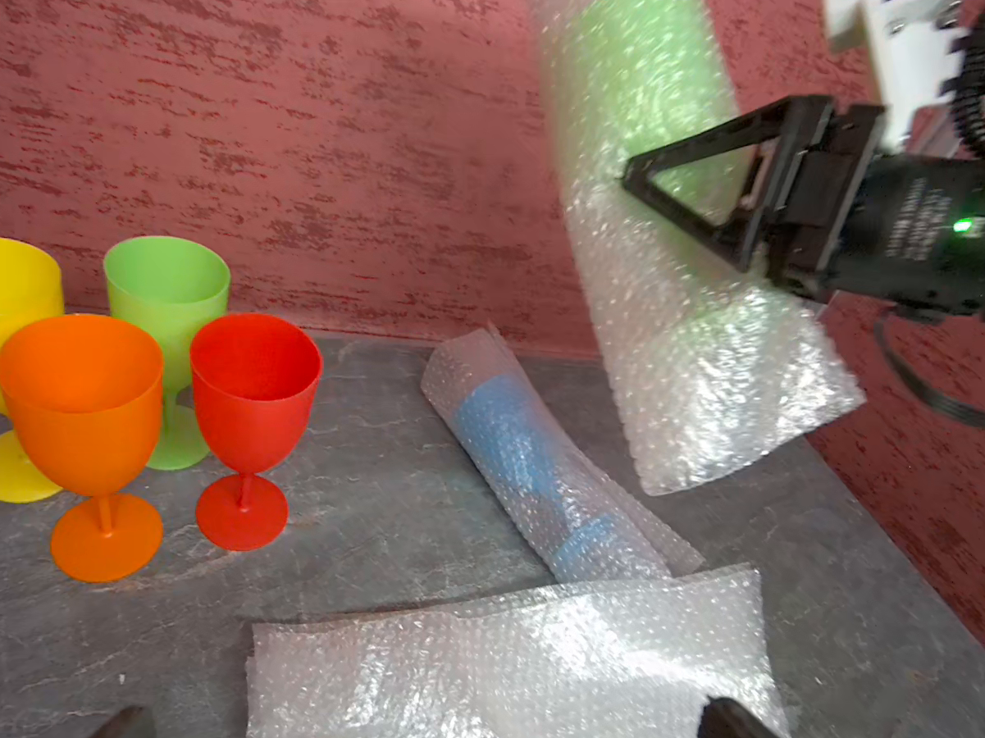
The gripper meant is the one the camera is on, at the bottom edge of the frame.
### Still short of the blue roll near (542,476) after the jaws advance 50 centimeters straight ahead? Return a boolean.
false

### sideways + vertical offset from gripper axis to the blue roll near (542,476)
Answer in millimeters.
105 millimeters right, then 184 millimeters down.

